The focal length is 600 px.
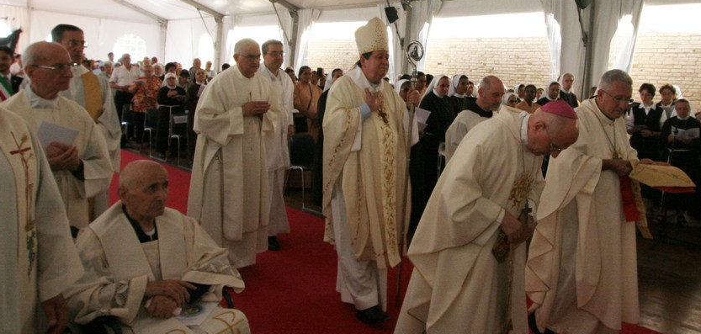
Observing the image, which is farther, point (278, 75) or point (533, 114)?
point (278, 75)

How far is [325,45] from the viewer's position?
1804 centimetres

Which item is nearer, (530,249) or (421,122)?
(530,249)

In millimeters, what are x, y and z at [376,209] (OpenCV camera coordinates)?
(190, 292, 4165)

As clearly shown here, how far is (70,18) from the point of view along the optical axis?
2368 cm

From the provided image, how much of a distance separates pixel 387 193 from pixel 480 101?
139 centimetres

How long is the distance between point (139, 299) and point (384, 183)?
6.85 feet

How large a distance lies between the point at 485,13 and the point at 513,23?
0.66 metres

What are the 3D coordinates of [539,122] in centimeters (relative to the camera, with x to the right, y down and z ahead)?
(90, -21, 278)

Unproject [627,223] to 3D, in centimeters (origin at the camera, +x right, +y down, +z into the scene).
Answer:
(182, 37, 375)

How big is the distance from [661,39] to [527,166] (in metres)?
8.93

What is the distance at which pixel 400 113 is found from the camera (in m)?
4.59

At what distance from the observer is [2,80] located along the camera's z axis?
3.72 metres

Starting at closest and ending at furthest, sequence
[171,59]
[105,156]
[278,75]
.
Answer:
[105,156] → [278,75] → [171,59]

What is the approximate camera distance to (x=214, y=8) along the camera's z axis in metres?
21.5

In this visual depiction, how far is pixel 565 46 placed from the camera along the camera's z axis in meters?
11.3

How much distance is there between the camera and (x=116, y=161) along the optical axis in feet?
14.3

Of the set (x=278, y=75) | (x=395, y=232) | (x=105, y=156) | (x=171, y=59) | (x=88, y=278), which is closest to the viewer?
(x=88, y=278)

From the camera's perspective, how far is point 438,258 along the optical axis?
290cm

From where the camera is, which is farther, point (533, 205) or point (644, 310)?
point (644, 310)

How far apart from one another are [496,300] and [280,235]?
157 inches

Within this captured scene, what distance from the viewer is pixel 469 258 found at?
2814mm

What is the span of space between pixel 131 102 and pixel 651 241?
1063 centimetres
